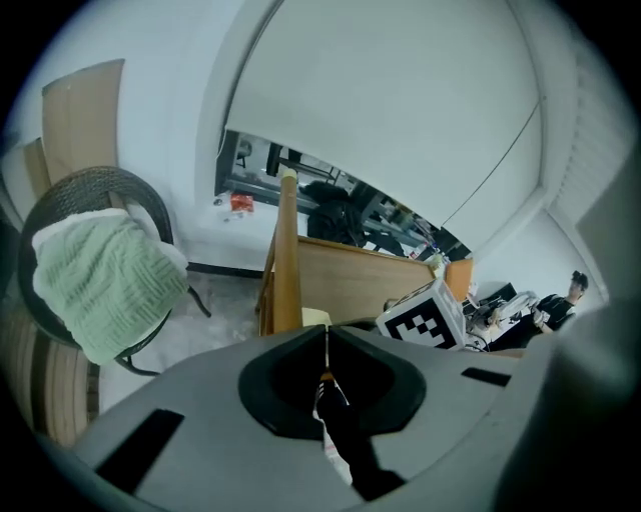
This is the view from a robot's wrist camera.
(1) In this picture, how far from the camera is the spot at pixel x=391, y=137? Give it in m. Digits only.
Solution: 0.575
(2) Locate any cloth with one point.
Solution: x=315, y=318
